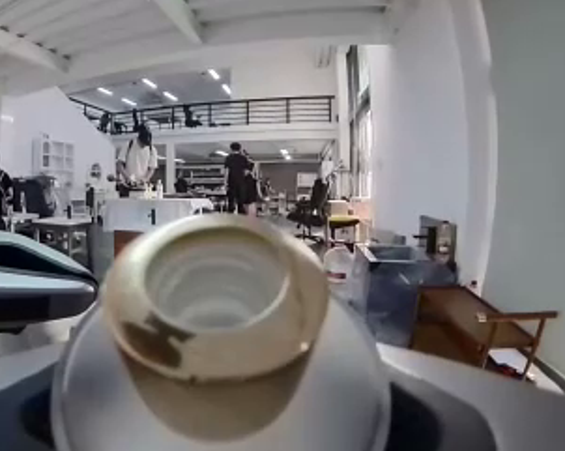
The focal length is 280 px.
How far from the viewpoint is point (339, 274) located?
267.2 cm

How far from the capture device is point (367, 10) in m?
2.408

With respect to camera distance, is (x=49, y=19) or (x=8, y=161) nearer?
(x=49, y=19)

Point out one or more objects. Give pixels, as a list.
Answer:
- clear container (216, 367)

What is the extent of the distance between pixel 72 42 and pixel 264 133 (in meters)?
4.334

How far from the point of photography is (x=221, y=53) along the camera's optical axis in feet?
8.878

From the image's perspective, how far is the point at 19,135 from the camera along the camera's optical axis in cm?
344.7

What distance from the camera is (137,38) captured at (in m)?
2.548

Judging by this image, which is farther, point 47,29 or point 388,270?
point 47,29

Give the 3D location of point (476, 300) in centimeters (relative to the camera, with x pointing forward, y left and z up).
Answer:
(140.6, -103.1, -40.1)

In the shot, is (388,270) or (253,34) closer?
(388,270)

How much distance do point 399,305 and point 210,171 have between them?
5.579m

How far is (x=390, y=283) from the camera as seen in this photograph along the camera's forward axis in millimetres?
1649

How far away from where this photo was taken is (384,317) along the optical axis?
5.511 feet

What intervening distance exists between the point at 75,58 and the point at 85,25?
86.1 centimetres

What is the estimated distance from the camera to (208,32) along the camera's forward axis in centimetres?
252.1

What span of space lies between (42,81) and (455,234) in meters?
4.972

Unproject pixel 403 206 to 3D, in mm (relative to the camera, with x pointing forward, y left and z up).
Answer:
(2745, -1177, 168)
